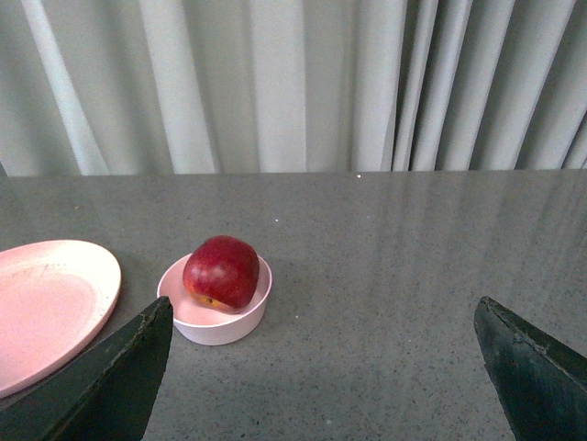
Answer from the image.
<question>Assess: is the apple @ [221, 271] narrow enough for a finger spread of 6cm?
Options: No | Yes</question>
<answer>No</answer>
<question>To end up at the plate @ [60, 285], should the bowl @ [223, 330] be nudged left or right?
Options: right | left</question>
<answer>left</answer>
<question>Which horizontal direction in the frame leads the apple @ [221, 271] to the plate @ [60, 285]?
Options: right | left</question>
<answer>left</answer>
